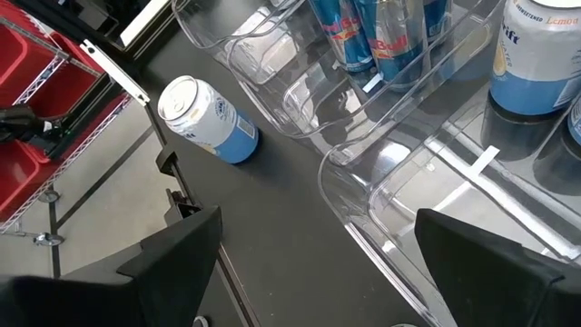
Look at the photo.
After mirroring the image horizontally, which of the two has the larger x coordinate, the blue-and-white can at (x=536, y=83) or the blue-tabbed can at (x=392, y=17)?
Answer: the blue-tabbed can
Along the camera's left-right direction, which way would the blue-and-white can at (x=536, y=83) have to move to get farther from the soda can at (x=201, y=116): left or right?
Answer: right
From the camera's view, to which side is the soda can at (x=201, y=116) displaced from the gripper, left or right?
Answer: left
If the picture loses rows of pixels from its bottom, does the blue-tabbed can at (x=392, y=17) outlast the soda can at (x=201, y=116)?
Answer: yes
